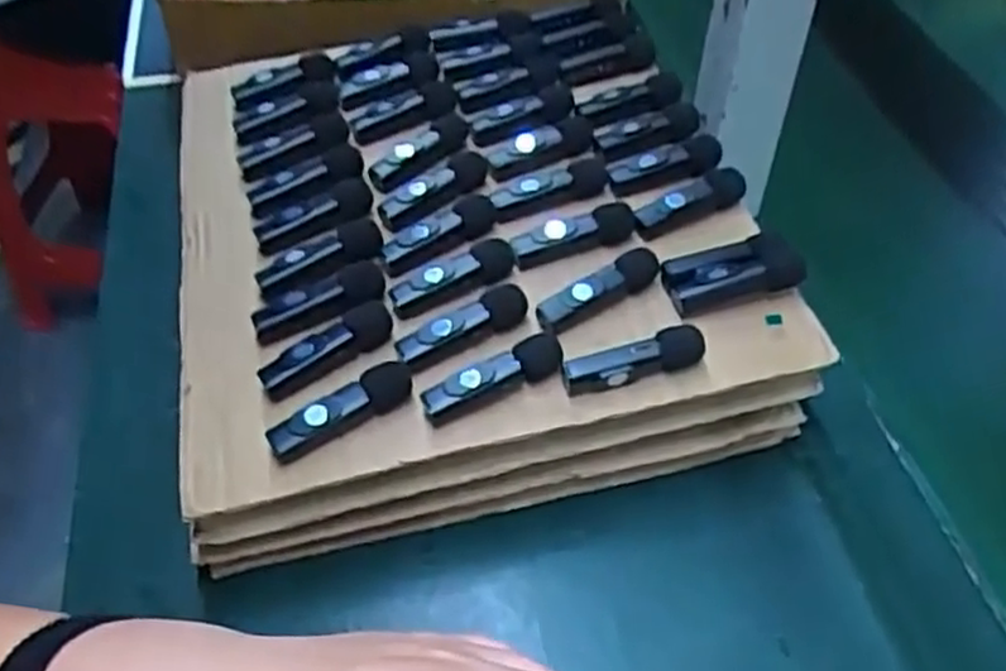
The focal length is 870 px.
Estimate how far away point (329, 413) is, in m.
0.369
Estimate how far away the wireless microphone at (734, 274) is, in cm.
42.2
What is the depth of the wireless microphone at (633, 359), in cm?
38.8
